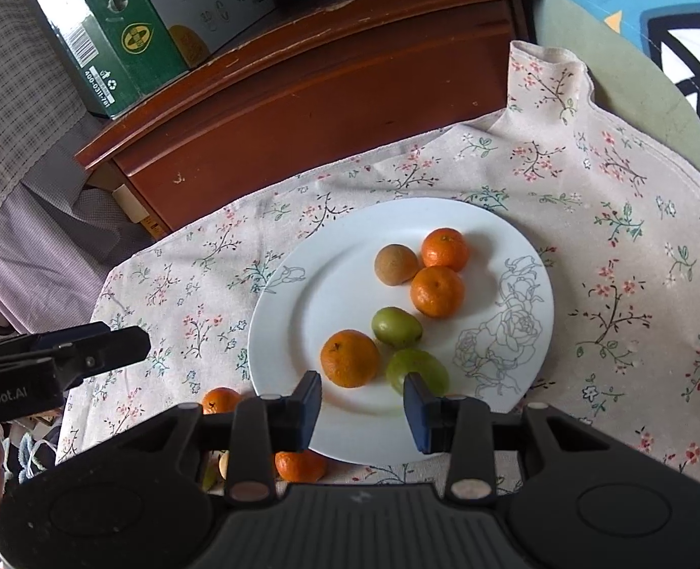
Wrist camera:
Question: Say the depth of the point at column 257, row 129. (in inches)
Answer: approximately 13.3 inches

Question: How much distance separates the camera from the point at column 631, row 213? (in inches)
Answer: approximately 8.5 inches

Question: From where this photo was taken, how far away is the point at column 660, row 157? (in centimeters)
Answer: approximately 14.6 centimeters

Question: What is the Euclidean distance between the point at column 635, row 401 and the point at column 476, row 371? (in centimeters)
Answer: approximately 9.6 centimeters

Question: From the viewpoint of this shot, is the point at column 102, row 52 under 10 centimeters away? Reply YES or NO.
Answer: NO

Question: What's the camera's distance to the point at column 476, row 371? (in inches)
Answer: approximately 7.8 inches

